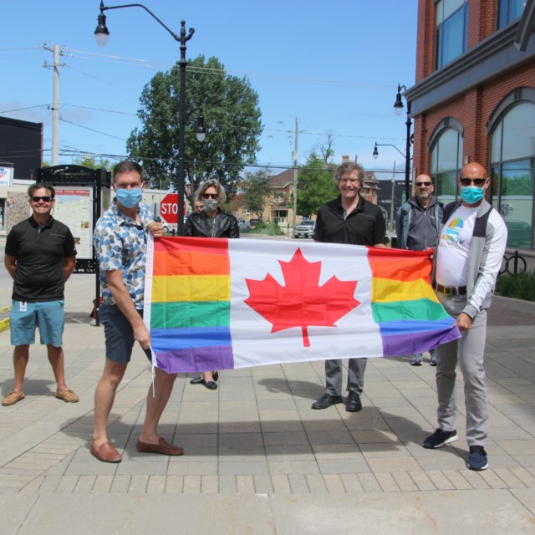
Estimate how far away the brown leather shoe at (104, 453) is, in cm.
454.7
